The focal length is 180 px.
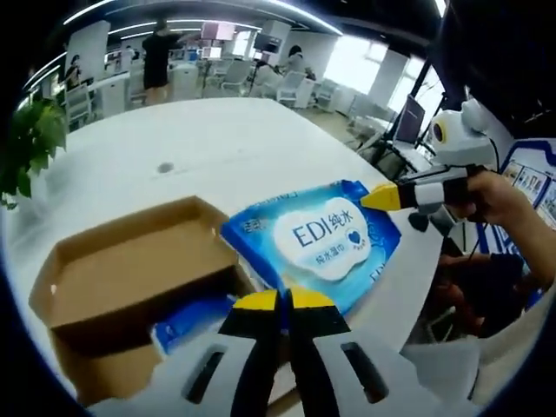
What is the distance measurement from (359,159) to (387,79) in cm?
454.8

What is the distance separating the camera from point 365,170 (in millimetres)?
630

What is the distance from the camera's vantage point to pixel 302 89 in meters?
3.47

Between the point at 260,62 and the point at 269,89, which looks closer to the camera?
the point at 269,89

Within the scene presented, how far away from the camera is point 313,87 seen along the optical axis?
363.1 centimetres

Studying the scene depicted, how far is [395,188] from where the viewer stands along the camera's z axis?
167 millimetres

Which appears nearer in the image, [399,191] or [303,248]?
[303,248]

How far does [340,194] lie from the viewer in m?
0.20

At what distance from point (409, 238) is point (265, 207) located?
0.47 metres

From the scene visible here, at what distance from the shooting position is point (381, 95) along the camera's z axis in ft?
11.59

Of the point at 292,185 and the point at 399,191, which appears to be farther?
the point at 292,185

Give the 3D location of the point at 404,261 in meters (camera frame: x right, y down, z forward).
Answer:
(0.289, 0.131, 0.362)

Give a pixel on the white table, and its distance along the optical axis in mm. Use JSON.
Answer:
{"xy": [217, 143], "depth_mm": 487}

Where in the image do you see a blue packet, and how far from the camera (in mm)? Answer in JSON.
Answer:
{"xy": [193, 318], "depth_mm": 148}

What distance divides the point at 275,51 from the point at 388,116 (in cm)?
300.0

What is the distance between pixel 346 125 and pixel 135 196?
14.333 feet

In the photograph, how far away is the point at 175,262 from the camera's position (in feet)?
0.58

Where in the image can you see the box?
(130, 278)

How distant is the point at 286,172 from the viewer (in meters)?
0.47

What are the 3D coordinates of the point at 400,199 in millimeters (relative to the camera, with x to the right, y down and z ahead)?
(122, -8, 167)

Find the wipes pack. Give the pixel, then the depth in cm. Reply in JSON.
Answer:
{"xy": [317, 243], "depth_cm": 15.0}
